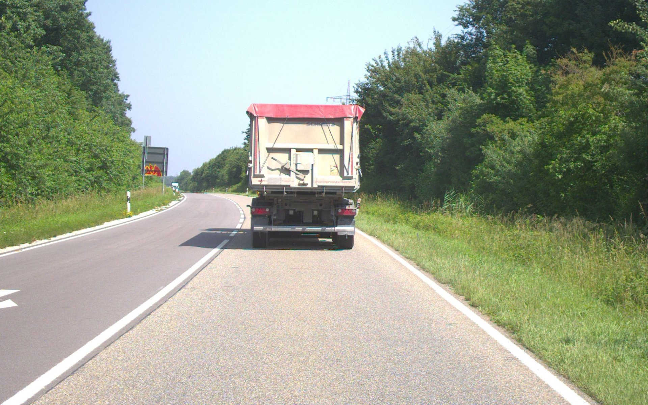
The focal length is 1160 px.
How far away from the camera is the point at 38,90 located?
49374 millimetres

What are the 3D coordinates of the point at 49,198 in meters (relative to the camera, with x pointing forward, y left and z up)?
(44.01, 10.38, -0.02)

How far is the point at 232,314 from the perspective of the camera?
13.8m

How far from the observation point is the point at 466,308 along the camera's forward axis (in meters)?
14.6

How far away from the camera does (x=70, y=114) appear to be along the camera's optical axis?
59571 mm

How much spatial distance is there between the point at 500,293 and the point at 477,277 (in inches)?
78.0

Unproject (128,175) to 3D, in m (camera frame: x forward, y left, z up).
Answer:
(77.97, 13.03, 1.52)

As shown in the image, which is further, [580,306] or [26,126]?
[26,126]

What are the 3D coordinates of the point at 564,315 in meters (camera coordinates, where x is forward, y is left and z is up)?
(13.44, -2.82, -1.35)

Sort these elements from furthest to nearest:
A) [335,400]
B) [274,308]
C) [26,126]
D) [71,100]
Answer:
1. [71,100]
2. [26,126]
3. [274,308]
4. [335,400]

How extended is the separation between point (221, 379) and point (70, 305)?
225 inches

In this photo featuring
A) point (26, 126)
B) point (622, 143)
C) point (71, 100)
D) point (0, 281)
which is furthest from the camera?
point (71, 100)

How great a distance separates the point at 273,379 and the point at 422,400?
4.53 ft

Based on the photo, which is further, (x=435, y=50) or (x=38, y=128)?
(x=435, y=50)

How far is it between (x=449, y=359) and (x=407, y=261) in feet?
42.9

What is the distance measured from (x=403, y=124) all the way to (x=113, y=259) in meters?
44.6

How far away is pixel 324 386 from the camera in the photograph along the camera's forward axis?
8778mm

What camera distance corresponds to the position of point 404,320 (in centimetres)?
1330

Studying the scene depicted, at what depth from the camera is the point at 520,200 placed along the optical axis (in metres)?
39.9

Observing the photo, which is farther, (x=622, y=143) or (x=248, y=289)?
(x=622, y=143)

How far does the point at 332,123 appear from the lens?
2619 centimetres

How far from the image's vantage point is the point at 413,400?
8.31 meters

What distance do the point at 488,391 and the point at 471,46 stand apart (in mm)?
57237
